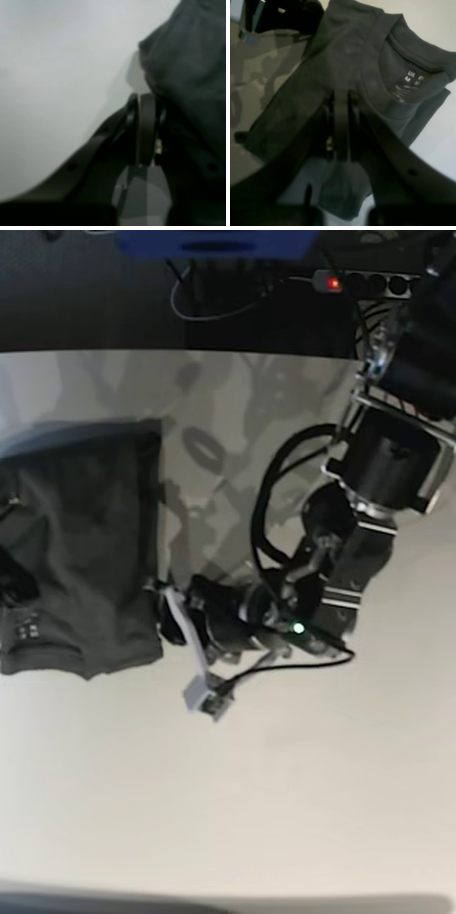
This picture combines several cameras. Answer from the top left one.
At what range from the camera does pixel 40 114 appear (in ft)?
0.373

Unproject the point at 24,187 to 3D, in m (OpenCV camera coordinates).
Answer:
(-0.052, 0.045, 0.112)

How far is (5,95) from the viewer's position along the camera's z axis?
11.1cm

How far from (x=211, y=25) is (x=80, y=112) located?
0.110m

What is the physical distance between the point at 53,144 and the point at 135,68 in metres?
0.072

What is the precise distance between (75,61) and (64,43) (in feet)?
0.041

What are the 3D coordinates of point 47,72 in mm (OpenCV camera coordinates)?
(-39, -25, 114)

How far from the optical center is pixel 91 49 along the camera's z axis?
0.381ft

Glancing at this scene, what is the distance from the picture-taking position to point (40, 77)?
11.3cm

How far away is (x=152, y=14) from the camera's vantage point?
0.120 meters

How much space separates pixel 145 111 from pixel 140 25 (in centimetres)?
6.5

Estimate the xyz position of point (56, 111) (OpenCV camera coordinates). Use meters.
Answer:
(-0.034, -0.001, 0.114)

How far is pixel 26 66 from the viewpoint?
11.2 cm

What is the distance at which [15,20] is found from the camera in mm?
111

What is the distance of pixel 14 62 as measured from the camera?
112mm

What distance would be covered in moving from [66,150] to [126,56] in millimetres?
73

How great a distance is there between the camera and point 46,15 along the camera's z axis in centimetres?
11.2

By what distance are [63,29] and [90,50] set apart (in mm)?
20
